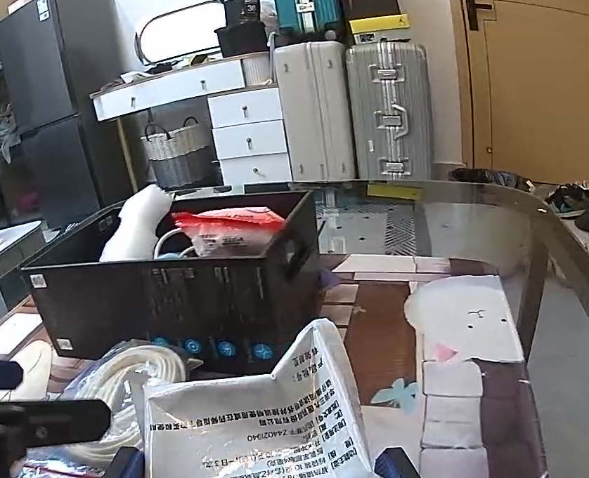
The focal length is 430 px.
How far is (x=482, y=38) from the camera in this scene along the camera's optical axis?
200.0 cm

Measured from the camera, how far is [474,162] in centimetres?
228.7

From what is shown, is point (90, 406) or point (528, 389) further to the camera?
point (528, 389)

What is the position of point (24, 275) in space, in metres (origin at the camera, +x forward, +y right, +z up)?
(0.253, -0.183, -0.015)

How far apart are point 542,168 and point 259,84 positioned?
5.255ft

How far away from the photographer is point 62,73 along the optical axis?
78.92 inches

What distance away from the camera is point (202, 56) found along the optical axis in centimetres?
196.3

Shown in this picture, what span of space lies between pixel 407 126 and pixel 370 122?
16.0 cm

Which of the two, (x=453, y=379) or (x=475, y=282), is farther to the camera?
(x=475, y=282)

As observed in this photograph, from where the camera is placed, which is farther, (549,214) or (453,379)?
(549,214)

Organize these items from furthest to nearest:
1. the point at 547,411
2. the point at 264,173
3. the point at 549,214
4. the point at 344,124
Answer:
the point at 264,173, the point at 344,124, the point at 549,214, the point at 547,411

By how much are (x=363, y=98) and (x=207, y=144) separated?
2.845ft

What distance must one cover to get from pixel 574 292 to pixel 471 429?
209 millimetres

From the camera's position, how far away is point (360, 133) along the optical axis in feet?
6.203

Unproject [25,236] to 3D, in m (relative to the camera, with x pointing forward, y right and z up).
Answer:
(1.066, -0.757, 0.050)

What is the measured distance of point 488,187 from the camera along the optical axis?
0.591m

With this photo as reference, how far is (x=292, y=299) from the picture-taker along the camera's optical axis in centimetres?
24.5

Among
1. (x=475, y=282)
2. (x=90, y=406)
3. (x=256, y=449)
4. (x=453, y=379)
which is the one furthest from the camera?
(x=475, y=282)

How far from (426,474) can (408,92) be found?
1.811 m

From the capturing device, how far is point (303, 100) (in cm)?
189.4

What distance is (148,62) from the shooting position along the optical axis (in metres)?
2.310

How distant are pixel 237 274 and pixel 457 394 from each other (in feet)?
0.429

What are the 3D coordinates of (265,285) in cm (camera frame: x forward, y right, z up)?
(21.3, -1.4, -2.3)
